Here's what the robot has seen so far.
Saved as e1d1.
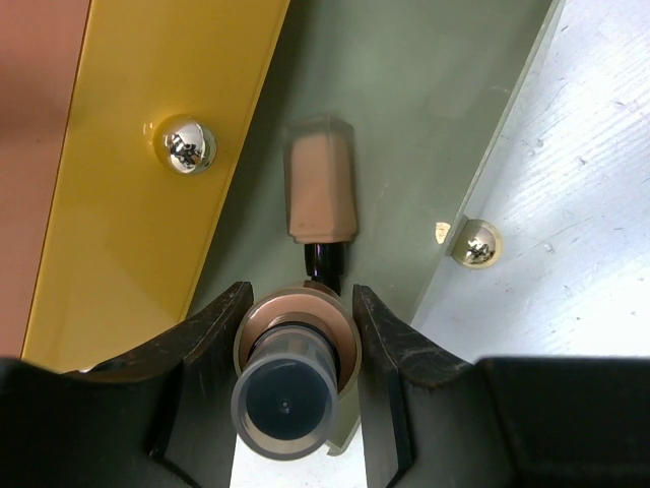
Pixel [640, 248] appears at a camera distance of 19.3 centimetres.
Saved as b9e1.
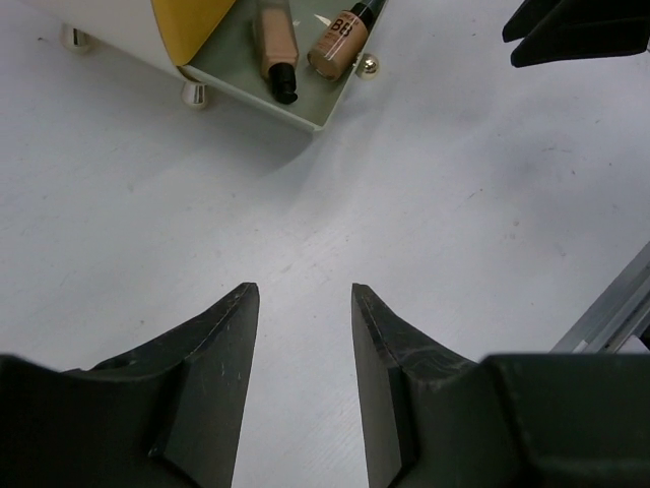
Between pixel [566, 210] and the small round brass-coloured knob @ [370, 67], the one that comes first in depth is the small round brass-coloured knob @ [370, 67].
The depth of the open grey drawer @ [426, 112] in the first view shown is 23.6 centimetres.
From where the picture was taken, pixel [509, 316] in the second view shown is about 36.9 centimetres away.
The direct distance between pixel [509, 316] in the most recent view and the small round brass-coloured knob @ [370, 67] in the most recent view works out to 26.1 centimetres.
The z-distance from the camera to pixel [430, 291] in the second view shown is 36.4 centimetres.
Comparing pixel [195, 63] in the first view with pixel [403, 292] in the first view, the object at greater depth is pixel [403, 292] in the first view.
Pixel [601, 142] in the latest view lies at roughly 44.7 centimetres from the camera.
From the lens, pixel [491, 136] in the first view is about 22.1 centimetres away.
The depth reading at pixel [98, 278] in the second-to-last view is 16.0 centimetres.
